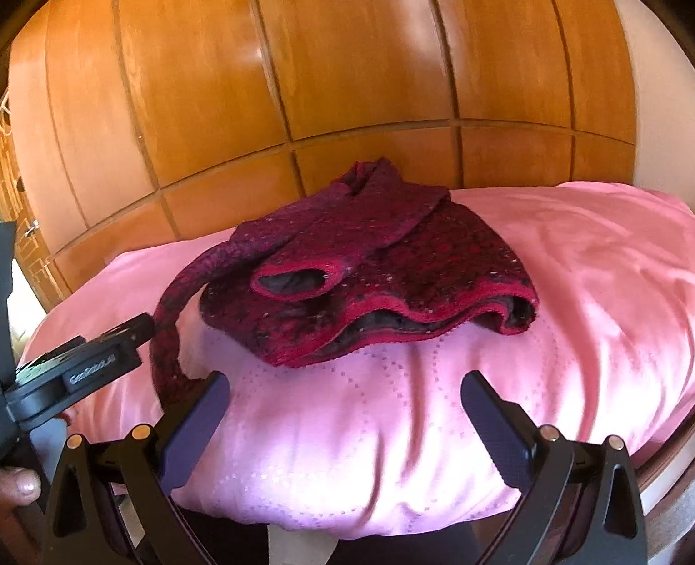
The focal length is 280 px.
Input: Can you tell me which is farther away, the sweater at column 380, row 273 or the spot at pixel column 331, row 223?
Output: the spot at pixel column 331, row 223
Input: Could you tell me how far apart the spot at pixel column 352, row 257 and the sweater at column 380, row 273 really are, in millimetres?
Output: 28 millimeters
Input: Looking at this photo, is the spot at pixel column 352, row 257 farther from the camera than the spot at pixel column 312, row 232? True or false?
Output: false
Input: From the camera, how far is the spot at pixel column 365, row 108, in millimetres?
Output: 544 millimeters
